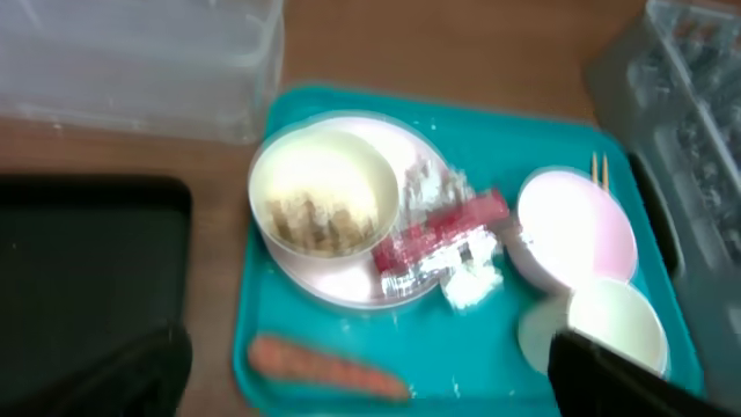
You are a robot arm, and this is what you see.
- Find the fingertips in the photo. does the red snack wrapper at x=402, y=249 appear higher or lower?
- higher
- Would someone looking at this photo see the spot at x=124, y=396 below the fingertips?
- yes
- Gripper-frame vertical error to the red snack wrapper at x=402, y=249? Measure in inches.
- down 3.4in
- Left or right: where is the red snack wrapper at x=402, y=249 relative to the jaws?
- right
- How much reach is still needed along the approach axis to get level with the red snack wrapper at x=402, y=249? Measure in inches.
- 7.1in
